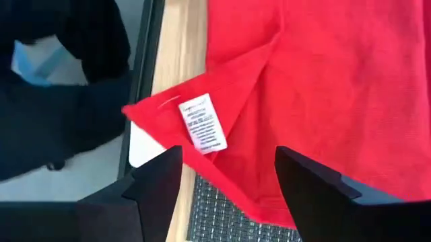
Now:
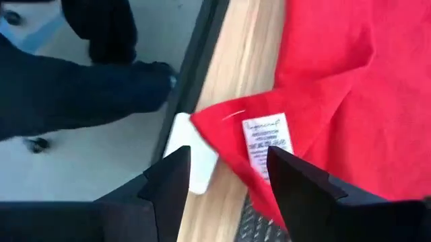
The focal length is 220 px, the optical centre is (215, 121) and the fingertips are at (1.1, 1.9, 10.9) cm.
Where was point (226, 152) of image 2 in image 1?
[166, 133]
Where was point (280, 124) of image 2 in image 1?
[206, 103]
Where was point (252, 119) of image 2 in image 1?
[185, 103]
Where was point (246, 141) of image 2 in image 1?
[184, 121]
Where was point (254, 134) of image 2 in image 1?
[188, 114]
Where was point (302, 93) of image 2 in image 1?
[223, 72]
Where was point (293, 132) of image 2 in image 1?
[218, 107]
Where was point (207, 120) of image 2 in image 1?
[145, 110]
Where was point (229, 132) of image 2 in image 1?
[167, 116]
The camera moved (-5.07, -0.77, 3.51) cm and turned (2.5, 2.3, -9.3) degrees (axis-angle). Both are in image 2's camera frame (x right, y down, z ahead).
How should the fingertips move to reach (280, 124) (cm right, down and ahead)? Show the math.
Same point in image 1: (206, 103)
Lens distortion: small
Without the rotation = (206, 103) rotated by (-2.5, -2.3, 9.3) degrees = (199, 111)
Disparity in x = 199 - 280 = -81 px
Pixels from centre = 199 - 215 = -16 px
Depth = (focal length * move right - pixels from centre * move ahead) / disparity = (220 * (-5.07) - (-16) * 3.51) / (-81) = (-1115.4 - (-56.16)) / (-81) = -1059.24 / (-81) = 13.1 cm
Right of the camera = (x - centre x) * depth / focal length = (280 - 215) * 13.1 / 220 = 3.9 cm
Down from the camera = (y - centre y) * depth / focal length = (124 - 121) * 13.1 / 220 = 0.2 cm
Offset = (right, down, depth) - fingertips = (3.9, 0.2, 13.1) - (1.1, 1.9, 10.9) = (2.8, -1.7, 2.2) cm
Between the fingers? no
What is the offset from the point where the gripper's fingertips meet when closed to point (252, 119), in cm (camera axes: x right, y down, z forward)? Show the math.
Same point in image 1: (185, 103)
Lens distortion: small
Without the rotation = (185, 103) rotated by (-2.5, -2.3, 9.3) degrees = (179, 107)
Disparity in x = 179 - 252 = -73 px
Pixels from centre = 179 - 215 = -36 px
Depth = (focal length * move right - pixels from centre * move ahead) / disparity = (220 * (-5.07) - (-36) * 3.51) / (-73) = (-1115.4 - (-126.36)) / (-73) = -989.04 / (-73) = 13.5 cm
Right of the camera = (x - centre x) * depth / focal length = (252 - 215) * 13.5 / 220 = 2.3 cm
Down from the camera = (y - centre y) * depth / focal length = (119 - 121) * 13.5 / 220 = -0.1 cm
Offset = (right, down, depth) - fingertips = (2.3, -0.1, 13.5) - (1.1, 1.9, 10.9) = (1.2, -2.0, 2.6) cm
Between the fingers? no
